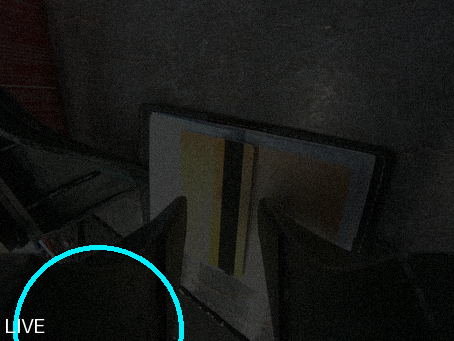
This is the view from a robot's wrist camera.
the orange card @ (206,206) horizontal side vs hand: left
